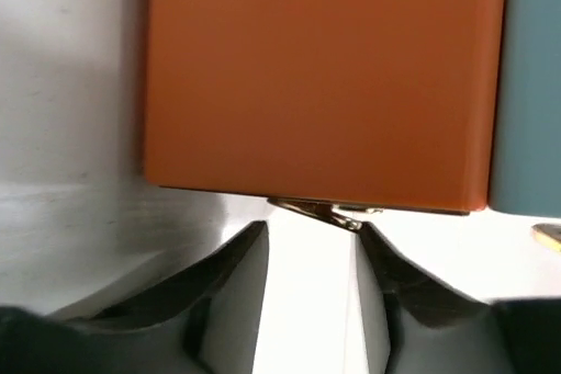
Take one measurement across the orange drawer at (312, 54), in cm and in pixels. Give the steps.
Actual span ≈ 7.0 cm
Opposite edges: (145, 47), (498, 63)
Span in pixels = √((498 - 145)² + (63 - 47)²) = 353 px
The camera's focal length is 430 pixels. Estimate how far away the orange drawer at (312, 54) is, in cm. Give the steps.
Depth = focal length × actual span / span in pixels = 430 × 7.0 / 353 = 8.5 cm
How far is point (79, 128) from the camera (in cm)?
7.7
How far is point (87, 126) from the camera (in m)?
0.078
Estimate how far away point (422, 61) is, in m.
0.079
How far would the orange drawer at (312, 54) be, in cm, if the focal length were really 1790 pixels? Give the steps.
Depth = focal length × actual span / span in pixels = 1790 × 7.0 / 353 = 35.5 cm
